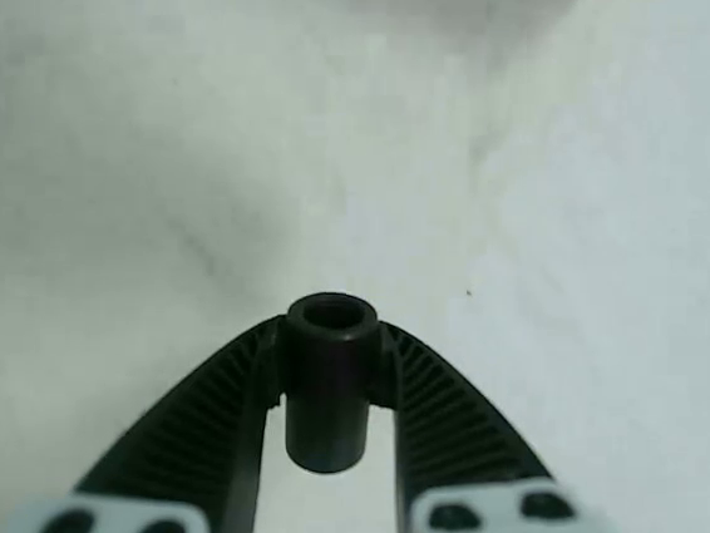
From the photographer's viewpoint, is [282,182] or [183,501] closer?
[183,501]

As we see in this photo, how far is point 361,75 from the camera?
5.99 inches

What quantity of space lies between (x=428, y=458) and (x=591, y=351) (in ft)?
0.34

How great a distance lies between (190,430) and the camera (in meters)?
0.09

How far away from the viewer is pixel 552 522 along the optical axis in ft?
0.24

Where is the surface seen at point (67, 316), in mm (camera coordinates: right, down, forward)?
(-80, 14, 159)

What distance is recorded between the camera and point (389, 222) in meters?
0.16

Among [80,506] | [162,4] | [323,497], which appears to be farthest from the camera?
[323,497]

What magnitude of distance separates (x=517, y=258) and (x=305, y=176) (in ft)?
0.22

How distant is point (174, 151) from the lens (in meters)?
0.15

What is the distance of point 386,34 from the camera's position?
151 millimetres

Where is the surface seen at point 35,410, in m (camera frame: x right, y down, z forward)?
(-0.091, 0.041, 0.163)

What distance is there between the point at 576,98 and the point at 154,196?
12.0 centimetres

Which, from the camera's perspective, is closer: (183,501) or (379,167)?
(183,501)

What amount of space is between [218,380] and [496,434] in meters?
0.05

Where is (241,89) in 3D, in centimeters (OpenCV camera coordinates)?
(-3.0, -4.7, 15.0)

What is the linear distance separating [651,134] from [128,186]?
14.7cm

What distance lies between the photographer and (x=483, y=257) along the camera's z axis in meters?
0.16

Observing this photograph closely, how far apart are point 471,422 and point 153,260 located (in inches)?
4.02

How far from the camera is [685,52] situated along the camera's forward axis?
0.16 metres

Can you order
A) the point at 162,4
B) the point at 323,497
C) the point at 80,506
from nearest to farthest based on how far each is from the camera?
the point at 80,506, the point at 162,4, the point at 323,497

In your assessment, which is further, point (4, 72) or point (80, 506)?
point (4, 72)

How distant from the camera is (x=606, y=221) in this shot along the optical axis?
165mm
